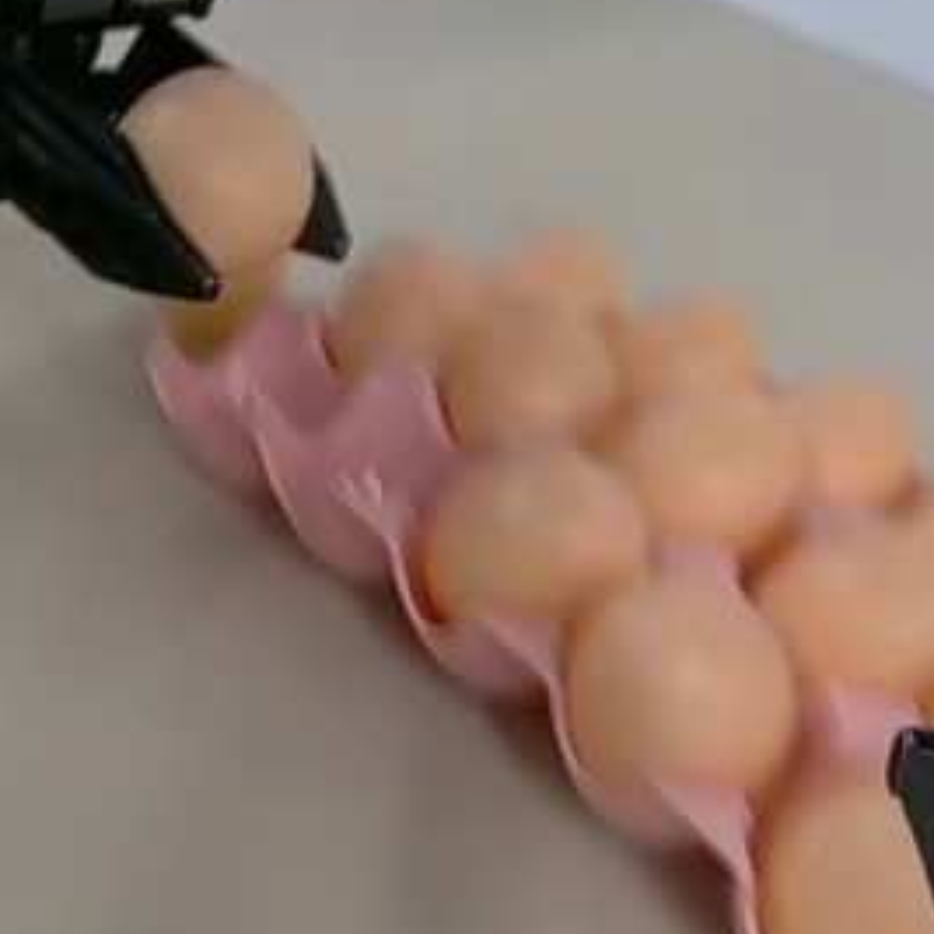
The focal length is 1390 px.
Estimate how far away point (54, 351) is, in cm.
38.0
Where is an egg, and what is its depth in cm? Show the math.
Position in the image: (680, 683)
Edge pixels: (563, 671), (793, 691)
Size in pixels = sqrt((793 - 563)^2 + (691 - 671)^2) = 231 px
True size ≈ 4.1 cm
Distance from the camera = focal length * true size / size in pixels = 1390 * 4.1 / 231 = 24.7 cm
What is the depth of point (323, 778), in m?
0.266
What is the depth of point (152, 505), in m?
0.328
